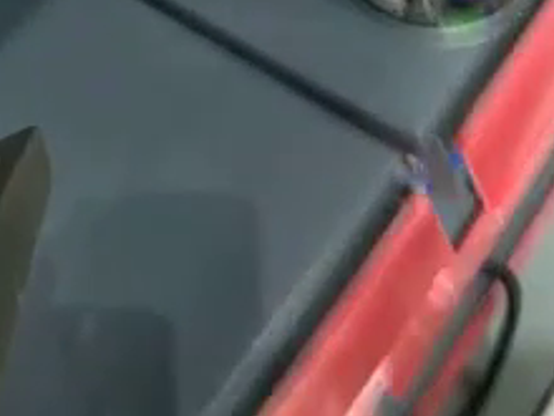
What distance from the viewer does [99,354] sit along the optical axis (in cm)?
24.2

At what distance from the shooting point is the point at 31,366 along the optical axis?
9.52 inches

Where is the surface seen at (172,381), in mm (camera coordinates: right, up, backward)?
(-29, -49, -237)

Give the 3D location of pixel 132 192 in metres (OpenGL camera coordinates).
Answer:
(-0.045, 0.005, -0.261)

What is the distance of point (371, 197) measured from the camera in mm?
254

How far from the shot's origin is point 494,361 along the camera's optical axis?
109.7 cm

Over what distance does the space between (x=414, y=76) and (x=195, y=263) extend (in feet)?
0.30

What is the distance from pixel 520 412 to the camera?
1095 mm

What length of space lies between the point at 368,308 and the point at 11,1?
16.3cm

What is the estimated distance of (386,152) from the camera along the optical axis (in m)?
0.26

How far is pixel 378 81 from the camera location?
269 millimetres

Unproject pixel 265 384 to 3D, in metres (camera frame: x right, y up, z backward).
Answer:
(-0.003, -0.050, -0.237)

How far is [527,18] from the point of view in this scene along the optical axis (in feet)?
0.91

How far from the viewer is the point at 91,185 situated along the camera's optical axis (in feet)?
0.86

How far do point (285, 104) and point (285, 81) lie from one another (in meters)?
0.01

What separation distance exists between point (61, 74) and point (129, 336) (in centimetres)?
9.4

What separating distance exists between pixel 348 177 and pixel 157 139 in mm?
62

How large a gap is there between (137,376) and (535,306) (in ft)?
3.25
